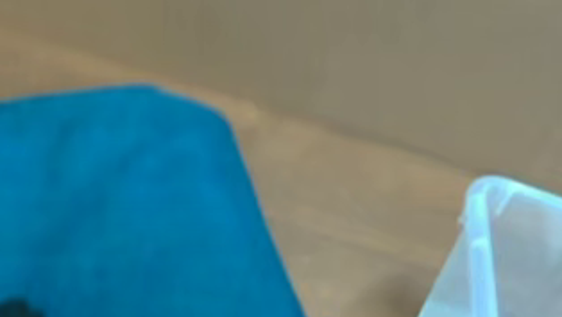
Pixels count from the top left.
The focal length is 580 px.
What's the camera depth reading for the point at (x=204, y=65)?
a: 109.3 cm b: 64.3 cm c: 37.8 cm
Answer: b: 64.3 cm
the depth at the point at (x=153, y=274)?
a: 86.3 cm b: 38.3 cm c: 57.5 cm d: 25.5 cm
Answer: b: 38.3 cm
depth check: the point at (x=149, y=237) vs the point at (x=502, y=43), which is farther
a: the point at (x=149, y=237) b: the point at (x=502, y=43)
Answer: b: the point at (x=502, y=43)
